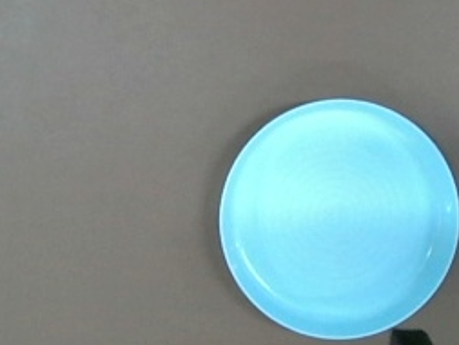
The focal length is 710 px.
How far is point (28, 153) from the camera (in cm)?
55.9
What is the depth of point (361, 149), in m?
0.555
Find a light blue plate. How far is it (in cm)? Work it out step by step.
Position in the image: (338, 204)
Edge pixels: (340, 100), (340, 338)
Apparent size = 338 − 100 = 238 px
True size ≈ 18.6 cm
Depth = focal length × true size ÷ apparent size = 710 × 18.6 ÷ 238 = 55.5 cm
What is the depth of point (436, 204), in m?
0.552
